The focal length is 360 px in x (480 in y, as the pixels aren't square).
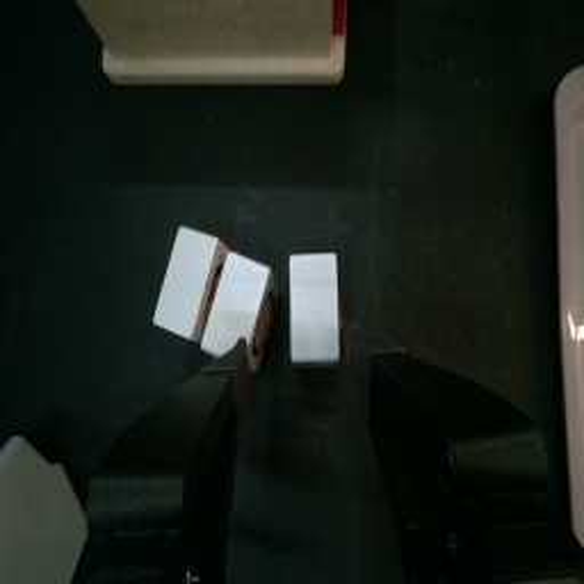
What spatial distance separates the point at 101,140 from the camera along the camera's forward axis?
20.1cm

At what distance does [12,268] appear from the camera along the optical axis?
0.197 m

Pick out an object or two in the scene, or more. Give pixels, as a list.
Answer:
- white blocks [229,297]

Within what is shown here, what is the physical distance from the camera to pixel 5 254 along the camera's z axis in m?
0.199

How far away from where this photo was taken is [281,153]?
0.619 feet

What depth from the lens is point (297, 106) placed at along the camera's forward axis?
19.1 cm
